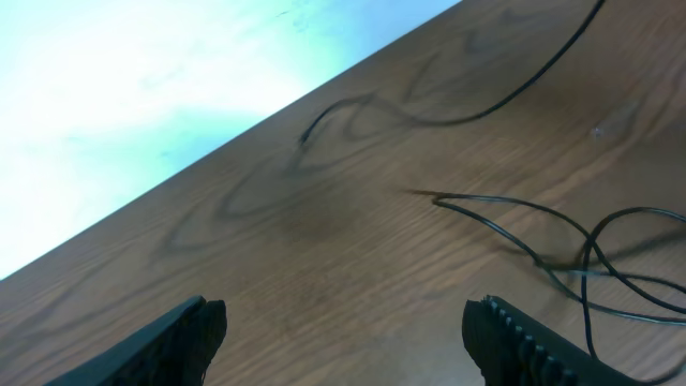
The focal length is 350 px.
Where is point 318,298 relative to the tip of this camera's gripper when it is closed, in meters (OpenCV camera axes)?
(-0.030, 0.089, 0.312)

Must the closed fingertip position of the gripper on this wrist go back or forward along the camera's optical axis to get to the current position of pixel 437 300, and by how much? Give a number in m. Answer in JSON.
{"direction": "forward", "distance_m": 0.294}

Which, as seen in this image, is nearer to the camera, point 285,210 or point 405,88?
point 285,210

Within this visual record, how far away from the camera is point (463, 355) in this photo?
1.192 feet

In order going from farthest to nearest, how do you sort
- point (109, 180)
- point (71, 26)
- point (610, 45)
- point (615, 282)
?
point (610, 45), point (109, 180), point (615, 282), point (71, 26)

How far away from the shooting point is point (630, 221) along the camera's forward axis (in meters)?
0.398

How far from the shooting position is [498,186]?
43.9 cm

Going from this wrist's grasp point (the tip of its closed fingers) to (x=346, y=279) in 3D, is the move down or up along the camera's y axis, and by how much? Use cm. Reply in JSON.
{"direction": "down", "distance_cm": 6.7}

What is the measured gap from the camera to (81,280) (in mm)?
458

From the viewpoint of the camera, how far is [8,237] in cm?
43.2

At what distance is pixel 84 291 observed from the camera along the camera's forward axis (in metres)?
0.451

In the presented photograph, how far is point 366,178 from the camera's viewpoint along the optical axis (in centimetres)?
46.8

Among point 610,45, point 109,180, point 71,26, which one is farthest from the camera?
point 610,45

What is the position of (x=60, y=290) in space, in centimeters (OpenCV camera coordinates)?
(-37.8, 12.7, 45.6)

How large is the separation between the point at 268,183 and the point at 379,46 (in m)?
0.285

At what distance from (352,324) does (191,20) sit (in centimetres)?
37.2

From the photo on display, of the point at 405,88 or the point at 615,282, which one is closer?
the point at 615,282

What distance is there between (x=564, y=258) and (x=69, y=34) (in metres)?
0.552

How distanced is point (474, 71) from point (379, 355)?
419 mm

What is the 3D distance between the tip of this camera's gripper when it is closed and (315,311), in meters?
0.325

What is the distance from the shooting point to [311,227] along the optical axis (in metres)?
0.447

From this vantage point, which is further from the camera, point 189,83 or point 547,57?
point 547,57

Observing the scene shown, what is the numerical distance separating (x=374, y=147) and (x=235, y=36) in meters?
0.223

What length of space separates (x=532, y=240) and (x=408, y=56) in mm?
332

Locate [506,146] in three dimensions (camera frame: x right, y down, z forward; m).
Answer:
(0.213, -0.063, 0.461)

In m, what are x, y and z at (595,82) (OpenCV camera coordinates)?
(0.352, -0.158, 0.486)

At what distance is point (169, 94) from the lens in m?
0.413
